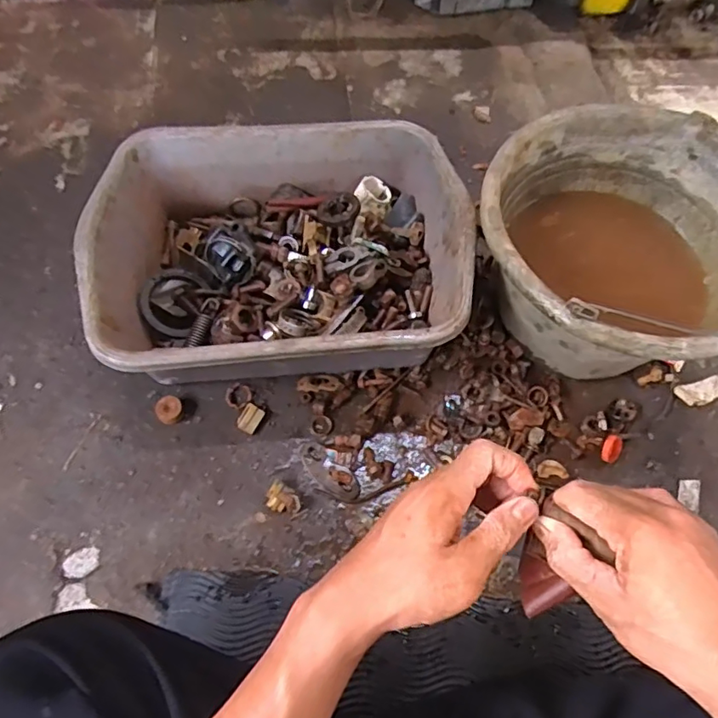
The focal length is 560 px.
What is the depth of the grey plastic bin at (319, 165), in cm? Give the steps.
Endpoints: (72, 256), (476, 243)
True span ≈ 40.7 cm
Apparent span = sqrt((476 - 72)^2 + (256 - 243)^2) = 404 px
Depth = focal length * true span / apparent span = 560 * 40.7 / 404 = 56.4 cm
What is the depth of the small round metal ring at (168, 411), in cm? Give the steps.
Endpoints: (168, 395), (168, 425)
True span ≈ 3.0 cm
Apparent span = 425 - 395 = 30 px
Depth = focal length * true span / apparent span = 560 * 3.0 / 30 = 56.0 cm
